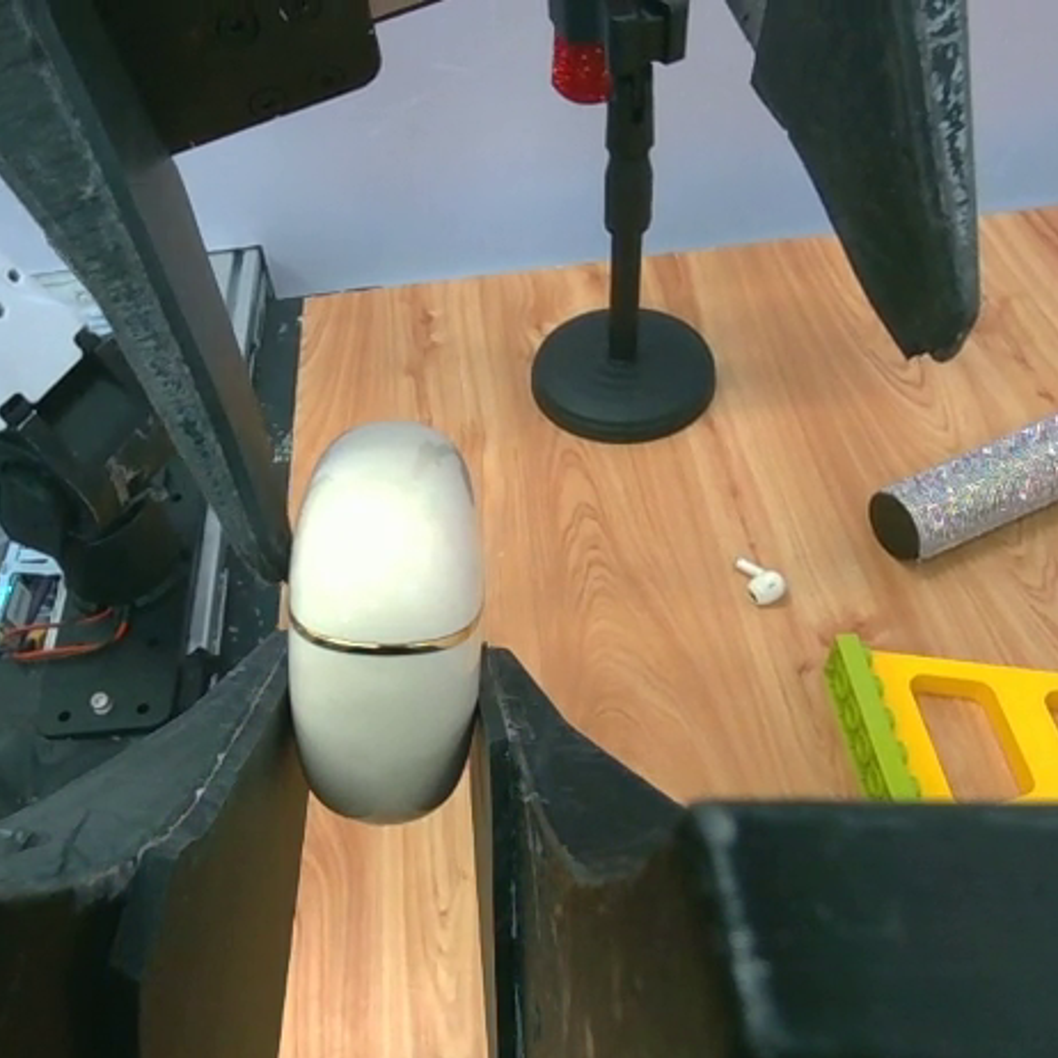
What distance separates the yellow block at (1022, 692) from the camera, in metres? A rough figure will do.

Roughly 0.43 metres.

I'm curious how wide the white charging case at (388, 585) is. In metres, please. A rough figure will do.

Somewhere near 0.02 metres.

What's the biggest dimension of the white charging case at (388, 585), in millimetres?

close to 46 millimetres

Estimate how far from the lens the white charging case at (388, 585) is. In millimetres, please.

I'd estimate 102 millimetres.

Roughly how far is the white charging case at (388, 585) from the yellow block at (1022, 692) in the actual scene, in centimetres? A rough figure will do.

Around 42 centimetres.

